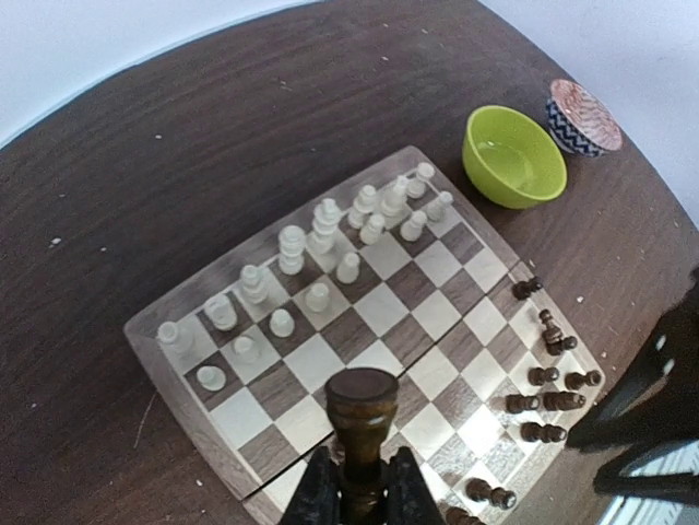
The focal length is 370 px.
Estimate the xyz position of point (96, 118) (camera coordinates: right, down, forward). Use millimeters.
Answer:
(-280, -164, 300)

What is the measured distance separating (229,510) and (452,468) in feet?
0.527

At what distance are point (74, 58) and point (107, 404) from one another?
379mm

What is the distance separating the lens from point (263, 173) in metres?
0.311

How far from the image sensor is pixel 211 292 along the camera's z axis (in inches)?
9.50

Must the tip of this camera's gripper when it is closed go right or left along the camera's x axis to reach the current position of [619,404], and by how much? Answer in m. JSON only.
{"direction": "right", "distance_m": 0.117}

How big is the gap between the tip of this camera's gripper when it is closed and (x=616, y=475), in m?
0.135

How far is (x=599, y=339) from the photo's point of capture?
0.322 m

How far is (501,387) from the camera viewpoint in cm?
25.7

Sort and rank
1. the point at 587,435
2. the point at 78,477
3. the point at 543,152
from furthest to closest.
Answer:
the point at 543,152, the point at 78,477, the point at 587,435

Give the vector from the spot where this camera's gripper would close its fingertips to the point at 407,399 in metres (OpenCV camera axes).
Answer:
(0.032, 0.034, 0.148)

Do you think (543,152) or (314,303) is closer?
(314,303)

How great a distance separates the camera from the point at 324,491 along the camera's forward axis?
0.227 feet

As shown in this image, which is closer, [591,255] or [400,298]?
[400,298]

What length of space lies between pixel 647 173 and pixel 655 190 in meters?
0.033

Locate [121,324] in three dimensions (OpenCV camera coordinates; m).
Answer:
(-0.183, 0.040, 0.241)

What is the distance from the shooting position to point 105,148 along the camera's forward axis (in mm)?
290

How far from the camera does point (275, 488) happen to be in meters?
0.203

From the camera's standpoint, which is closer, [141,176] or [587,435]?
[587,435]

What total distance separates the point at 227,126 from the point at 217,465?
0.963 ft

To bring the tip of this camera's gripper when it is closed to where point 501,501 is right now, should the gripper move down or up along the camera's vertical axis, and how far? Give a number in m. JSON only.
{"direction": "down", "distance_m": 0.087}

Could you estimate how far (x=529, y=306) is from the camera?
28.7 centimetres

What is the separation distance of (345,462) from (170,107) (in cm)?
37.4

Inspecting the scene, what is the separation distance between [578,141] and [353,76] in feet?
0.901

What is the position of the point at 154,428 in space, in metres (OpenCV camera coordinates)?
(-0.148, 0.112, 0.221)

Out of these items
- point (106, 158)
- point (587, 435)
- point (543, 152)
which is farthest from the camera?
point (543, 152)

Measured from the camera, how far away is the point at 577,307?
1.079ft
